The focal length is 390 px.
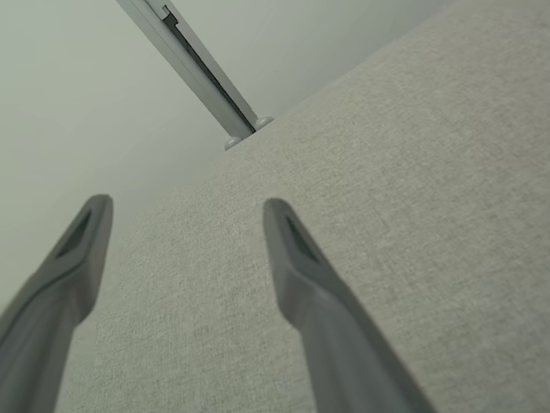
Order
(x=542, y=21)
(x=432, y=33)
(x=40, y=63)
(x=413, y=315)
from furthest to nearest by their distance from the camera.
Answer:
(x=40, y=63) → (x=432, y=33) → (x=542, y=21) → (x=413, y=315)

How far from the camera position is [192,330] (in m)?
0.26

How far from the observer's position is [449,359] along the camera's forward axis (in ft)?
0.58

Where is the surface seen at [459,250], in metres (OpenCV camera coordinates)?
(0.086, 0.020, 0.205)

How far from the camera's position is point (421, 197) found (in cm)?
23.7

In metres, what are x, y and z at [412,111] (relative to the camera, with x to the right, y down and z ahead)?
(0.096, -0.069, 0.295)

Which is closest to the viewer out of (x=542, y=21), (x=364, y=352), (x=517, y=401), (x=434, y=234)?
(x=364, y=352)

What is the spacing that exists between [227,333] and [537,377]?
0.15 metres

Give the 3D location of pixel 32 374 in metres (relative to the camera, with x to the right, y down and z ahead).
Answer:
(-0.039, 0.028, 0.057)

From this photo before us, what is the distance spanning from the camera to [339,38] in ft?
2.15

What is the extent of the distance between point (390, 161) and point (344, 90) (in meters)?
0.14

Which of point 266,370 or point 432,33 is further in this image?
point 432,33

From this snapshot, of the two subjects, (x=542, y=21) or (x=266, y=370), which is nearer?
(x=266, y=370)

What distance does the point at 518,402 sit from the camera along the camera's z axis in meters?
0.16

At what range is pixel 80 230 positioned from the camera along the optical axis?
0.09m

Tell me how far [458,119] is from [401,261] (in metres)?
0.11

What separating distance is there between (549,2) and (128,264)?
15.72 inches

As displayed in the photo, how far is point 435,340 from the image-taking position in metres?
0.18

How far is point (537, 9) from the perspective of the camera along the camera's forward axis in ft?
0.99

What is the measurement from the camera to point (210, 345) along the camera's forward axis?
0.24 metres

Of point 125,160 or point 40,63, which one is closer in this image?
point 40,63

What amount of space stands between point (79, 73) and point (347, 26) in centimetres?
46.5

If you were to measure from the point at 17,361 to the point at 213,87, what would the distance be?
674mm
